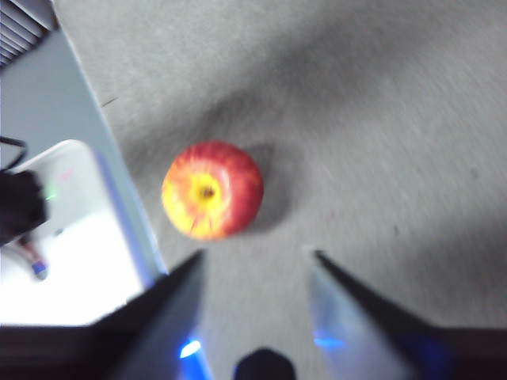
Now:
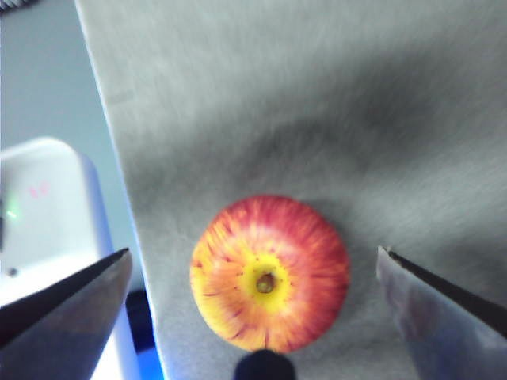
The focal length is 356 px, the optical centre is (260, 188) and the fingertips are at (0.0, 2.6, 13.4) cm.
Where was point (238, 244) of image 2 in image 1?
[185, 171]
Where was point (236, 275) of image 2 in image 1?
[186, 189]
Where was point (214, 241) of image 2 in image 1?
[172, 172]
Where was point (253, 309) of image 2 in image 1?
[199, 208]
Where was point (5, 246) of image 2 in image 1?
[50, 216]
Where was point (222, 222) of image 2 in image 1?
[175, 161]
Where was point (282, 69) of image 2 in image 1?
[216, 58]
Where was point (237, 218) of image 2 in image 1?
[183, 156]
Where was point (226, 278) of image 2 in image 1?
[180, 192]
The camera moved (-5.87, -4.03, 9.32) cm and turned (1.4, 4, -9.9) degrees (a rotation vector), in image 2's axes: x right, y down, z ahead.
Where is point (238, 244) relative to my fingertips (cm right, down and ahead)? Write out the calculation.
Match in image 1: (185, 171)
Lens distortion: small
Corrected for the turn = (185, 171) rotated by (-1.4, -4, 9.9) degrees = (162, 164)
Shift in y = 164 - 244 = -80 px
Pixels from centre = 164 - 188 = -24 px
Depth = (focal length * move down - pixels from centre * move ahead) / shift = (356 * (-4.03) - (-24) * 9.32) / (-80) = (-1434.68 - (-223.68)) / (-80) = -1211 / (-80) = 15.1 cm
Right of the camera = (x - centre x) * depth / focal length = (238 - 260) * 15.1 / 356 = -0.9 cm
Down from the camera = (y - centre y) * depth / focal length = (244 - 188) * 15.1 / 356 = 2.4 cm
Offset = (right, down, depth) - fingertips = (-0.9, 2.4, 15.1) - (0.0, 2.6, 13.4) = (-0.9, -0.2, 1.7) cm
Would the fingertips close on that exact spot? no
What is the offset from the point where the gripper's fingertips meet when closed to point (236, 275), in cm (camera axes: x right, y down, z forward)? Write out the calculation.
Match in image 1: (186, 189)
Lens distortion: small
Corrected for the turn = (186, 189) rotated by (-1.4, -4, 9.9) degrees = (160, 183)
Shift in y = 183 - 275 = -92 px
Pixels from centre = 183 - 188 = -5 px
Depth = (focal length * move down - pixels from centre * move ahead) / shift = (356 * (-4.03) - (-5) * 9.32) / (-92) = (-1434.68 - (-46.6)) / (-92) = -1388.08 / (-92) = 15.1 cm
Right of the camera = (x - centre x) * depth / focal length = (236 - 260) * 15.1 / 356 = -1.0 cm
Down from the camera = (y - centre y) * depth / focal length = (275 - 188) * 15.1 / 356 = 3.7 cm
Offset = (right, down, depth) - fingertips = (-1.0, 3.7, 15.1) - (0.0, 2.6, 13.4) = (-1.0, 1.1, 1.7) cm
Would the fingertips close on that exact spot? maybe
